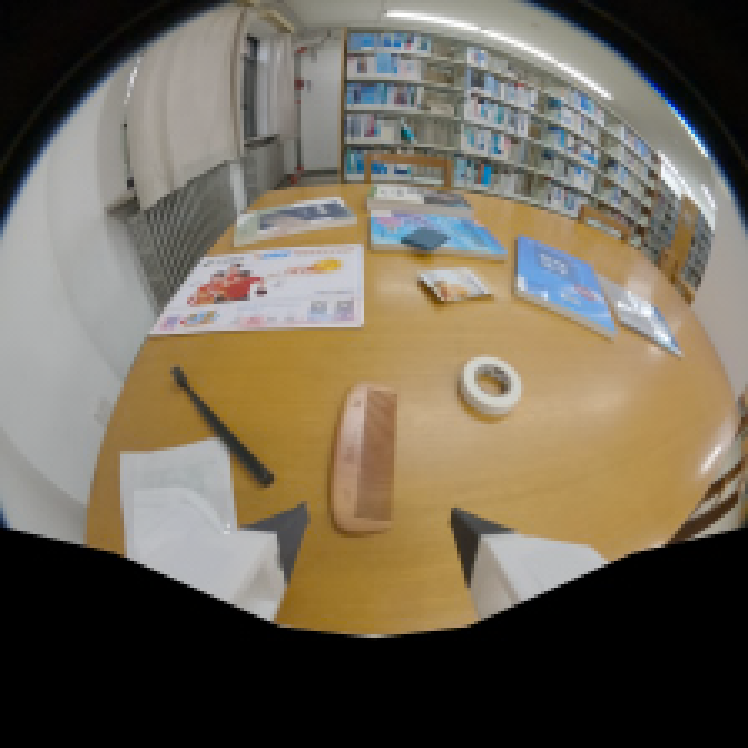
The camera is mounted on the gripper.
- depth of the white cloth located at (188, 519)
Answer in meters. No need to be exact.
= 0.19
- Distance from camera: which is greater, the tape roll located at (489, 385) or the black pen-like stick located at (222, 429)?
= tape roll
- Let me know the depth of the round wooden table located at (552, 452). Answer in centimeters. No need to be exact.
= 24
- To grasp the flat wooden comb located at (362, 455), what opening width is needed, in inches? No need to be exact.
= 2
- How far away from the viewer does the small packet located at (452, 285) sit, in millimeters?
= 393
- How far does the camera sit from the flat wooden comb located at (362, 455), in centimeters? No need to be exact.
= 24
